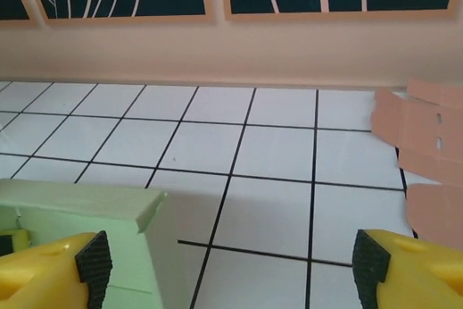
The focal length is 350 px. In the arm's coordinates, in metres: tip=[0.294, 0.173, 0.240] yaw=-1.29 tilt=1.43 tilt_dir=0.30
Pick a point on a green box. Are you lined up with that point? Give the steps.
Green box: pixel (138, 301)
Where the gripper would land, going straight down: below the image
Offset right in the image ≈ -0.099 m
Offset up in the image ≈ 0.094 m
Image right, in the arm's axes = (cos(yaw), sin(yaw)) = (cos(-1.29), sin(-1.29)) = (0.277, -0.961)
Image up, in the arm's axes = (-sin(yaw), cos(yaw)) = (0.961, 0.277)
Move = offset right * image right + offset up * image up = -0.099 * (0.277, -0.961) + 0.094 * (0.961, 0.277) = (0.063, 0.121) m
New position = tip + move = (0.294, 0.173) + (0.063, 0.121) = (0.357, 0.294) m
Distance to move = sqrt(0.063^2 + 0.121^2) = 0.136 m
Lined up (within 0.02 m)? 0.136 >= 0.02, so no
